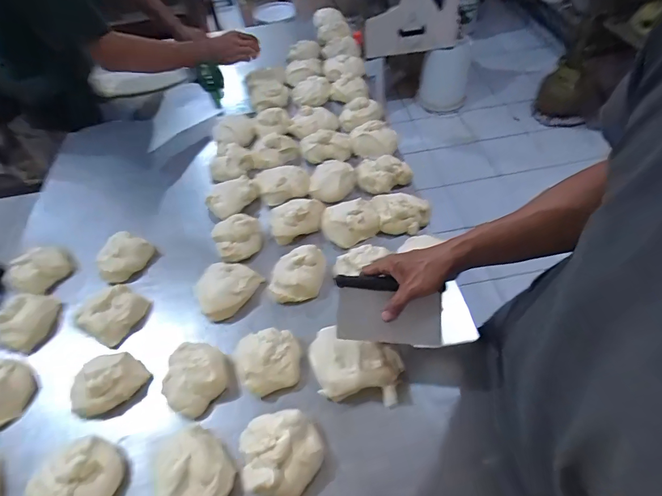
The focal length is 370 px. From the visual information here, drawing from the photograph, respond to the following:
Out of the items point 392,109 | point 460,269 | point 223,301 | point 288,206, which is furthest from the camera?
point 392,109

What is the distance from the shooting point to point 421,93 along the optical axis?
2.24m

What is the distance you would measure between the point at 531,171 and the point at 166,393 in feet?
7.26

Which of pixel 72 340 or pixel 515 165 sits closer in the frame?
pixel 72 340

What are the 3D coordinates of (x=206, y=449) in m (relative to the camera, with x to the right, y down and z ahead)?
(-0.171, 0.276, 0.513)

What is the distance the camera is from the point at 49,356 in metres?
0.68

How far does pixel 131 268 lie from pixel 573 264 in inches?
29.58

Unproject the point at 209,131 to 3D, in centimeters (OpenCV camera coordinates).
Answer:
(-34.6, -33.3, 106.8)

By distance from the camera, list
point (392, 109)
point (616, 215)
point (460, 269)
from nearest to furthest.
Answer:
point (616, 215) < point (460, 269) < point (392, 109)

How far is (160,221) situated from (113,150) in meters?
0.41

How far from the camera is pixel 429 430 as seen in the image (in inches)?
21.63

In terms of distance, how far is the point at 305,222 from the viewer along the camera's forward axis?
77.2cm

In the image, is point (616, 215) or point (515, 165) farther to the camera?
point (515, 165)

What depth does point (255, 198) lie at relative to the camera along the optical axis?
0.84 m

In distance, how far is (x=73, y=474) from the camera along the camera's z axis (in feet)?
1.69

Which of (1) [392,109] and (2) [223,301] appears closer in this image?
(2) [223,301]

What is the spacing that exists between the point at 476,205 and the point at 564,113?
3.048ft

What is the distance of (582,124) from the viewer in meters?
2.32

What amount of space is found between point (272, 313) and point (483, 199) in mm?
1804

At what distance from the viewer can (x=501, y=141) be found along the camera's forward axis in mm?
2256

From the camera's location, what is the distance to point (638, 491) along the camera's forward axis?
24.5 cm

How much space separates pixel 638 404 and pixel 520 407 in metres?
0.20

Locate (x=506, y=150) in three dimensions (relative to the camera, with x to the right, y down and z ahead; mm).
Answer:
(1046, -583, 2230)
